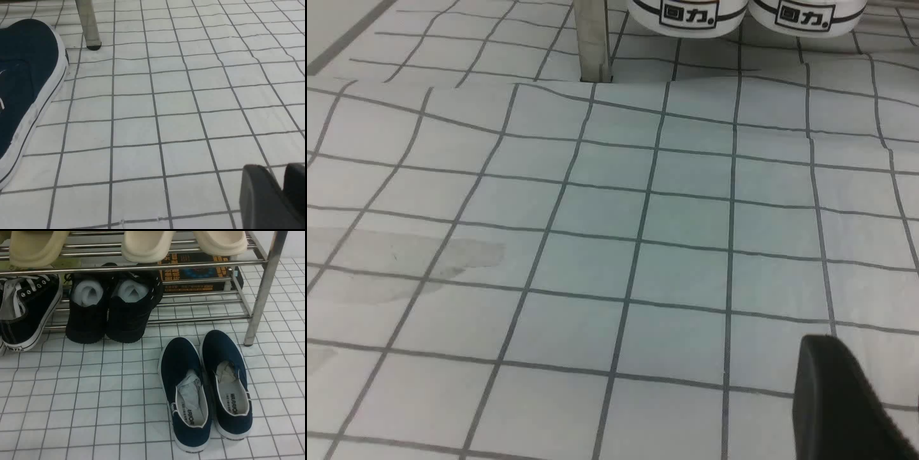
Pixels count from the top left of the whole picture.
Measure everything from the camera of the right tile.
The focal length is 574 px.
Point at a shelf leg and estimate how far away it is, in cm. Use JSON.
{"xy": [592, 38], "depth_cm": 37.2}
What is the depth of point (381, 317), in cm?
25.7
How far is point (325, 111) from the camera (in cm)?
34.7
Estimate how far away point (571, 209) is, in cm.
31.2
